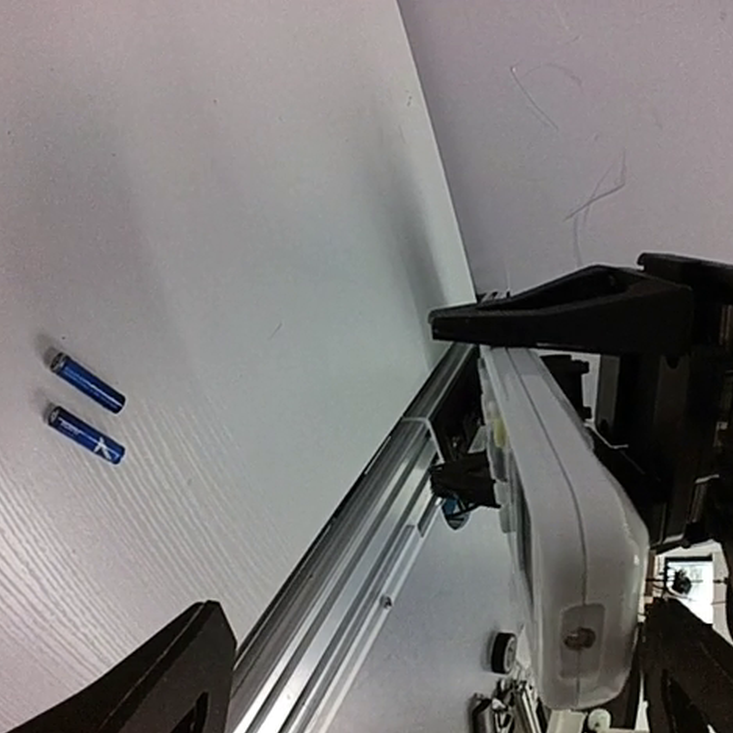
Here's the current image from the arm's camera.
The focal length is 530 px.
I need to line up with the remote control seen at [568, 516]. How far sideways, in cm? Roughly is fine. 2 cm right
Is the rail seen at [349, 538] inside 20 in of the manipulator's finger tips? yes
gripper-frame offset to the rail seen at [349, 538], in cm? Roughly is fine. 7 cm left, 21 cm down, 25 cm forward
